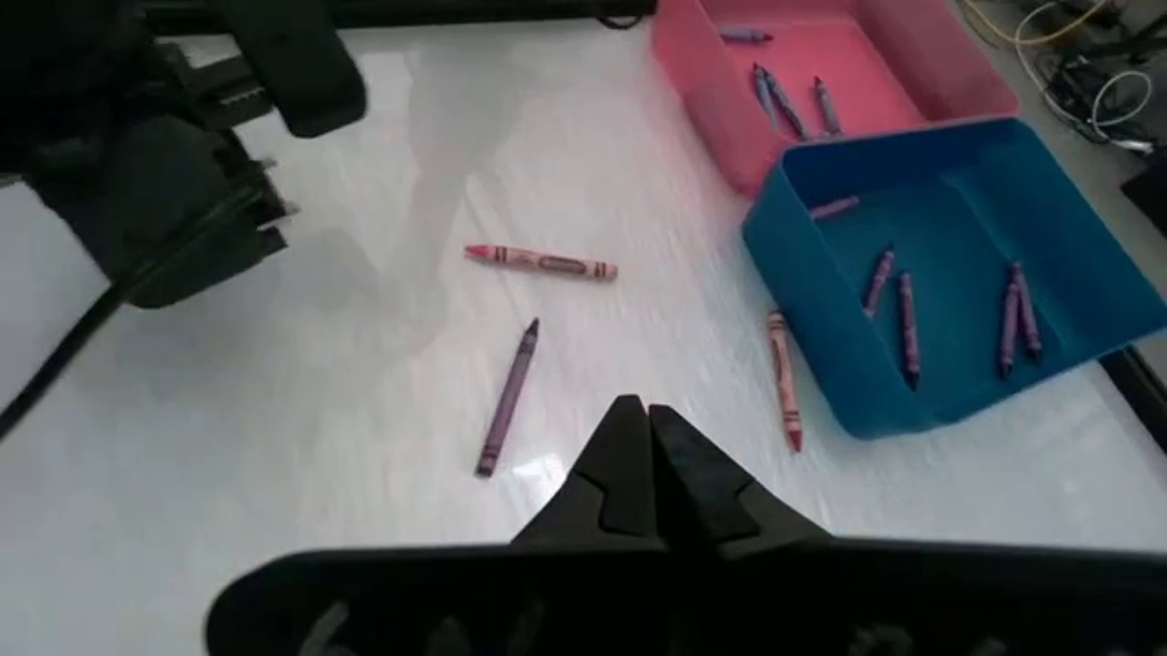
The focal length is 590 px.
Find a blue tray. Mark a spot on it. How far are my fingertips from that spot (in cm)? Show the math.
Where the fingertips would meet: at (645, 430), depth ≈ 10.9 cm
Blue tray: at (970, 199), depth ≈ 48.9 cm
Ahead = object depth − fingertip depth = 48.9 − 10.9 = 38.0 cm
Right of the fingertips ≈ 31.0 cm
Down from the fingertips ≈ -12.7 cm
Total distance = √(ahead² + right² + down²) = √(38.0² + 31.0² + (-12.7)²) = 50.7 cm
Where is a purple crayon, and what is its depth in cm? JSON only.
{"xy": [905, 276], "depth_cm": 42.6}
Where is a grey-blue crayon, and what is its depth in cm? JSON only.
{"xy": [743, 35], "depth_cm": 49.3}
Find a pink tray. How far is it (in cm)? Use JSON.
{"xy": [908, 75], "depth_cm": 53.2}
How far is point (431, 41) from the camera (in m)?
0.413
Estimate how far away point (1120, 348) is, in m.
0.445
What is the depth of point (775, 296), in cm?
39.2
